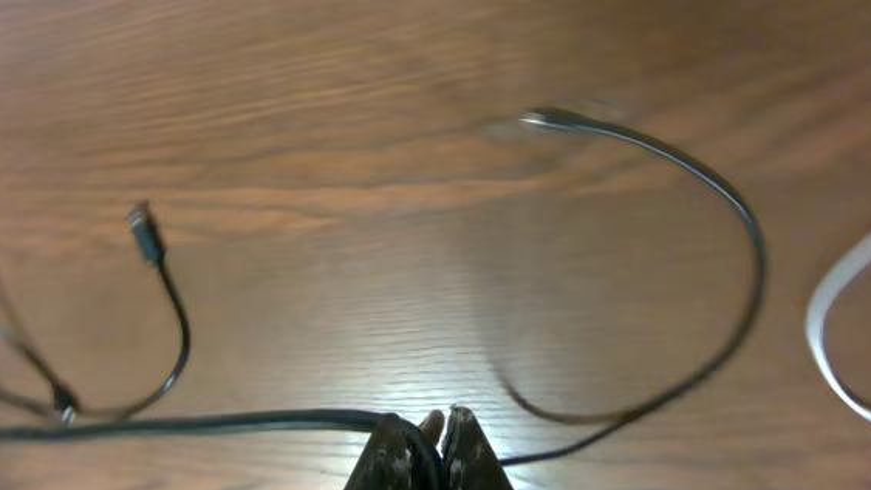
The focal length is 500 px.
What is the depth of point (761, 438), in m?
0.284
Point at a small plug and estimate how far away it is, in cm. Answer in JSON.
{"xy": [143, 223], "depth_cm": 37.3}
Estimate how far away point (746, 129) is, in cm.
27.6
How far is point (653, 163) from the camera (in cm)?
28.9
